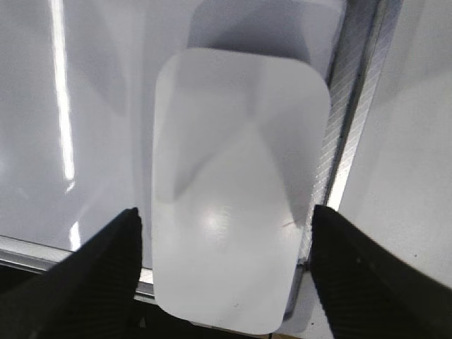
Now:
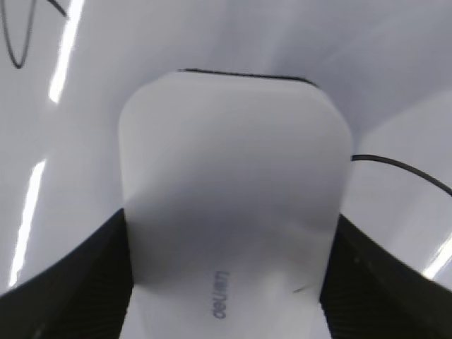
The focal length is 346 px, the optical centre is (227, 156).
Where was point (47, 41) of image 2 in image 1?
out of view
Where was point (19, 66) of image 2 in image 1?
out of view
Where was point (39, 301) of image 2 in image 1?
on the gripper
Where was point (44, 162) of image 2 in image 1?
out of view
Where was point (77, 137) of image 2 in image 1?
out of view
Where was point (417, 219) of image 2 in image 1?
out of view
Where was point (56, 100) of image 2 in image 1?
out of view
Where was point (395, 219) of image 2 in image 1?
out of view
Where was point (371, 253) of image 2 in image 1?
on the gripper
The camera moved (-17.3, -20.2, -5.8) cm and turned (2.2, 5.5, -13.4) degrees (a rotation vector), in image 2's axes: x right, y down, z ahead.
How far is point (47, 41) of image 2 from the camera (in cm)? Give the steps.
In image 1: out of view, so can't triangulate
Depth by eye ≈ 17.5 cm
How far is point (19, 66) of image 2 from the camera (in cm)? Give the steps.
In image 1: out of view, so can't triangulate
Depth by eye ≈ 18.2 cm
